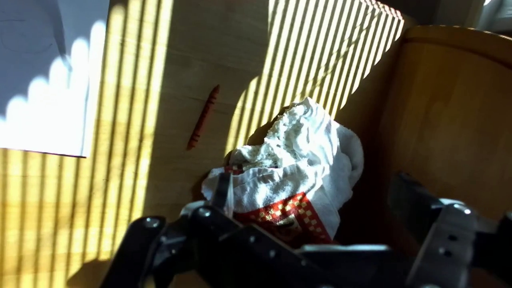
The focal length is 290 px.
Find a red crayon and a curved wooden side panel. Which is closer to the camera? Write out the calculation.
Red crayon: at (203, 116), depth ≈ 37.1 cm
Curved wooden side panel: at (456, 108), depth ≈ 41.1 cm
Comparison: 37.1 < 41.1
Closer to the camera: red crayon
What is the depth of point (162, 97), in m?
0.347
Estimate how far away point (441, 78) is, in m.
0.432
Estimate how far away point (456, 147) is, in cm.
40.7
